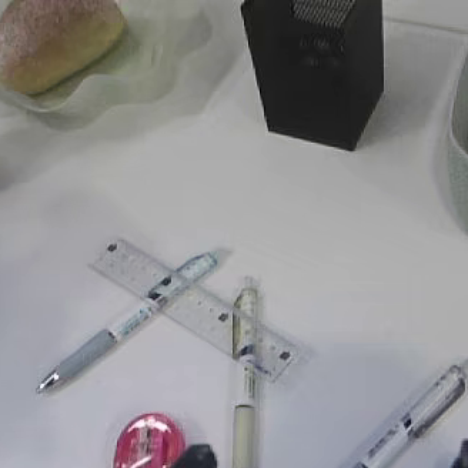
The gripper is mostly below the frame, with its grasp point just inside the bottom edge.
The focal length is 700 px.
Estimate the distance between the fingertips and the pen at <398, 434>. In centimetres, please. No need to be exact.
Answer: 28 cm
